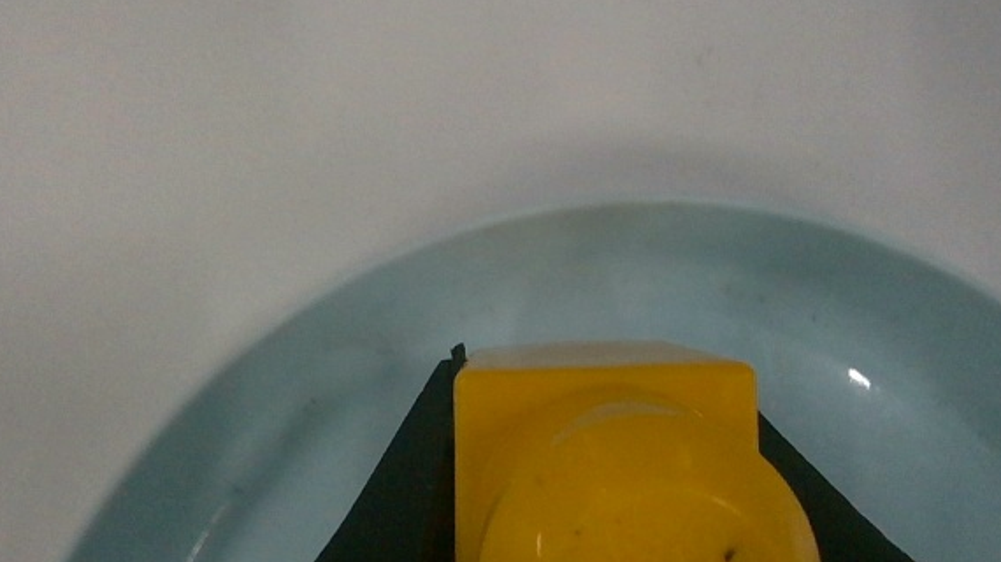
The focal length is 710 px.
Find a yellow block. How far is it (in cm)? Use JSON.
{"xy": [608, 487], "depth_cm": 6.0}
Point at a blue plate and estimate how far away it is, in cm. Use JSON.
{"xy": [285, 392], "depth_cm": 11.3}
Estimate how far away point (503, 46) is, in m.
0.14
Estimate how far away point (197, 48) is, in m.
0.14
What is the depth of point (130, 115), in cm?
13.4
